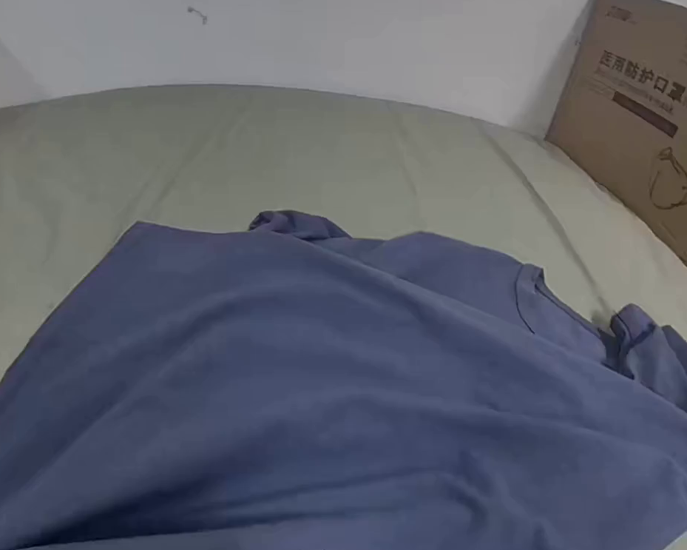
The range from the camera to the spot at 173,156 is 0.504 m.
The estimated depth of the spot at 455,110 from the camera is 1.018 m.
Depth-wise, of the spot at 332,510 and the spot at 187,15, the nearer is the spot at 332,510.
The distance from the camera to the spot at 465,29 comes out to 0.892 m.
Relative to the camera, the spot at 534,149 sits at a depth of 0.911 m.
The distance from the camera to the spot at 188,39 comes out to 0.803 m.
